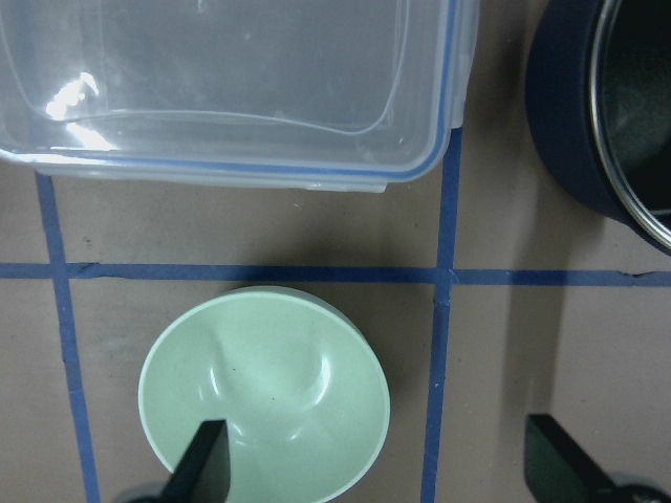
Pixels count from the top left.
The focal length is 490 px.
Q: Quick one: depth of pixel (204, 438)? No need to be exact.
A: 13 centimetres.
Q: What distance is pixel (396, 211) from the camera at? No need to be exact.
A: 29 centimetres.
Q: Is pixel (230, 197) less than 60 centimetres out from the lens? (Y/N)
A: Y.
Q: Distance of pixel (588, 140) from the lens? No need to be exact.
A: 19 centimetres.
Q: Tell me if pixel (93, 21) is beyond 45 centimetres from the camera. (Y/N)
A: N.
